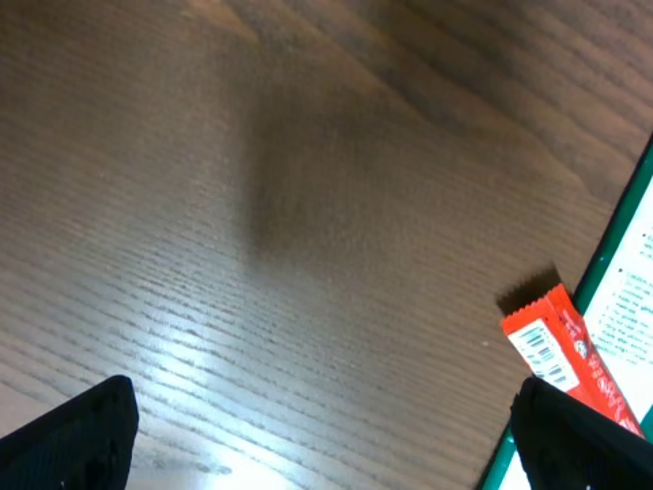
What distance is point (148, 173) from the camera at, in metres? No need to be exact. 0.19
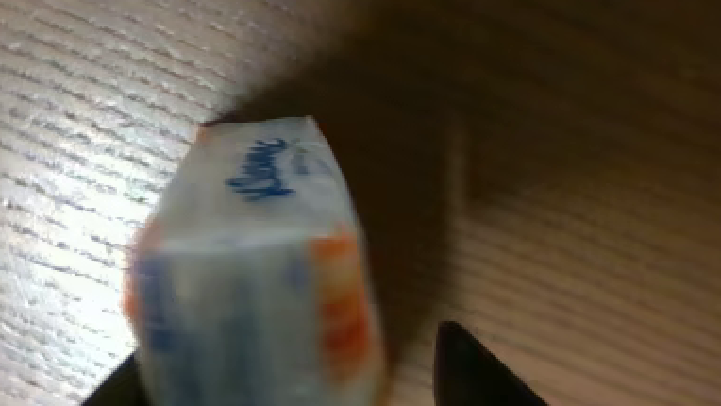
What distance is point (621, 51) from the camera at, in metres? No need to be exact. 0.11
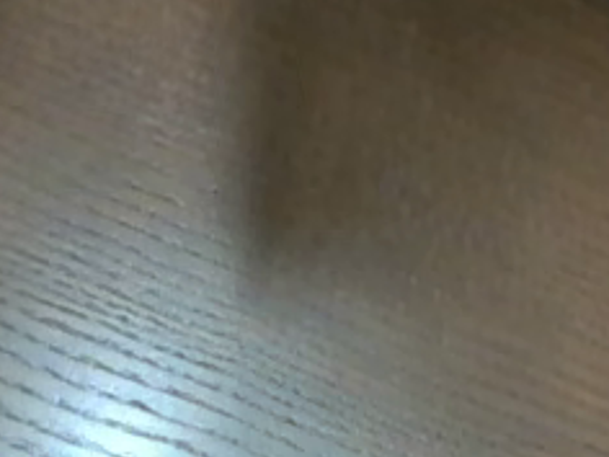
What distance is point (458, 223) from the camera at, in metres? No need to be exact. 0.19
